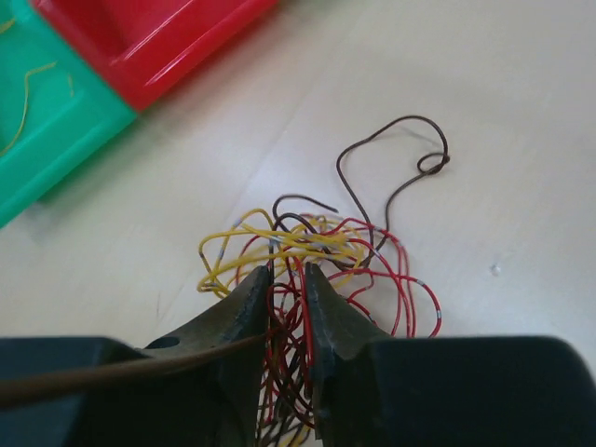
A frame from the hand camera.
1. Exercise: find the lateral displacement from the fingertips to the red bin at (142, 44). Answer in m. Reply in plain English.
The sideways correction needed to align the end effector with the red bin at (142, 44) is 0.081 m left.
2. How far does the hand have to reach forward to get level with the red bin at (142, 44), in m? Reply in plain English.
The approach depth from the fingertips to the red bin at (142, 44) is about 0.125 m.
